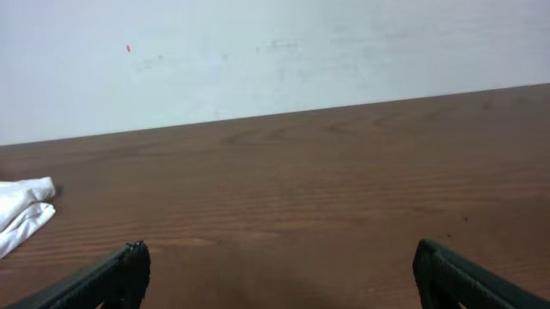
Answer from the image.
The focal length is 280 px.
[request] How far are the tips of the gripper jaws from the white cloth @ (26, 213) in m? Answer in JSON.
[reply] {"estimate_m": 0.408}
